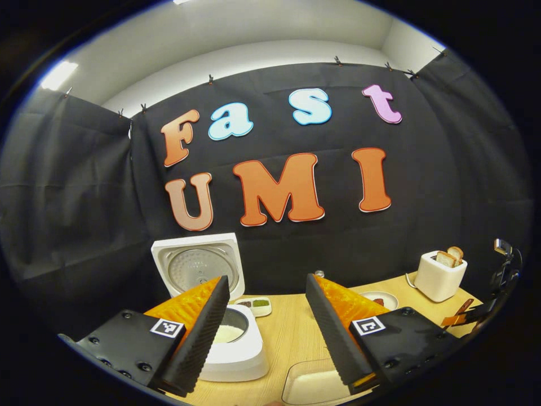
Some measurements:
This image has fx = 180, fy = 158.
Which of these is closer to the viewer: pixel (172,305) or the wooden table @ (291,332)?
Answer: Pixel (172,305).
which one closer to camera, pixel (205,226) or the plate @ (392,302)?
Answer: The plate @ (392,302).
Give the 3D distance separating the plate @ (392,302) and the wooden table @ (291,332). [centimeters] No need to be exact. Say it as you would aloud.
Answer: Thirty-eight centimetres.
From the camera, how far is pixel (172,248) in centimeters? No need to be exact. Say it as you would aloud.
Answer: Forty-one centimetres.
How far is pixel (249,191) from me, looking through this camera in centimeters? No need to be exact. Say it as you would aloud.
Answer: Seventy-eight centimetres.
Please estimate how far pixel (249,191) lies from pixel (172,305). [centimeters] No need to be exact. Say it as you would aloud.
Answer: Seventy-one centimetres.
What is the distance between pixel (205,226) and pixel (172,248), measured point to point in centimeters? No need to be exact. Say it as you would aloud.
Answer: Forty-eight centimetres.
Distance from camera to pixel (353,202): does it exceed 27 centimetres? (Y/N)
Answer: Y.
